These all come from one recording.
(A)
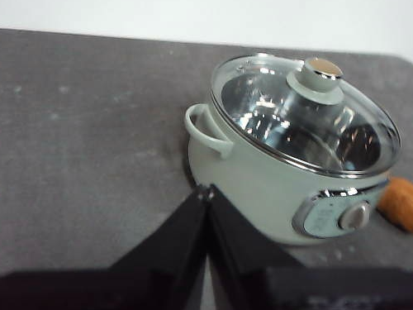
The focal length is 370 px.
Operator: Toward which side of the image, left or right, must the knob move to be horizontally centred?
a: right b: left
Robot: b
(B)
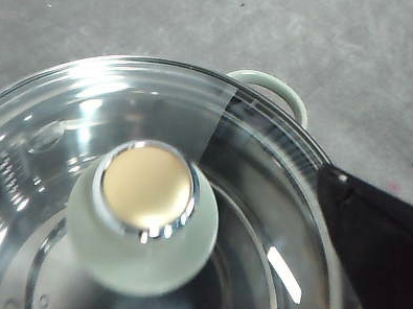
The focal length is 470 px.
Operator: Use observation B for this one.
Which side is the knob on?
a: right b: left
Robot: b
